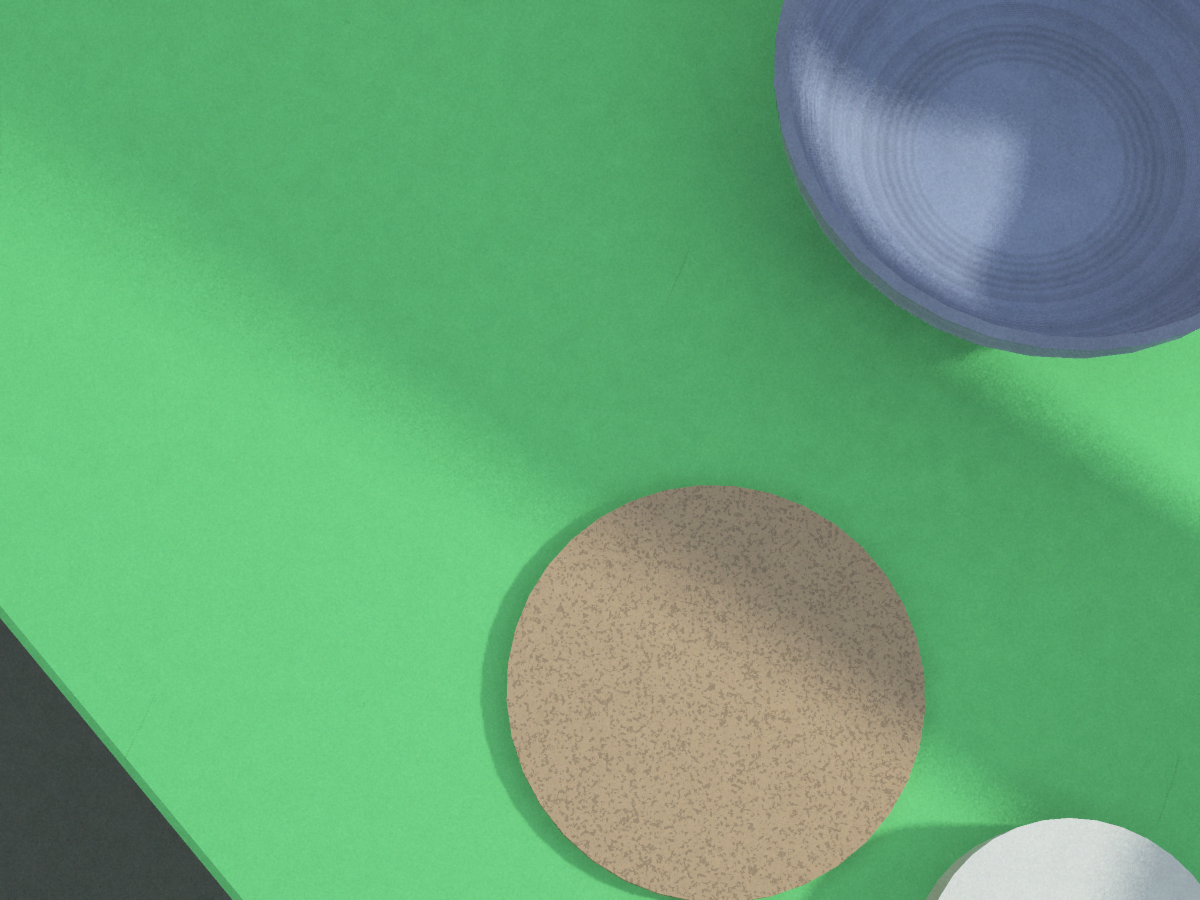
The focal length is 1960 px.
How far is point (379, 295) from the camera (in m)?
0.489
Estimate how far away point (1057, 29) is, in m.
0.507
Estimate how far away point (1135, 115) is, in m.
0.501
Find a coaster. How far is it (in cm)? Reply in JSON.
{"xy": [715, 693], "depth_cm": 45.9}
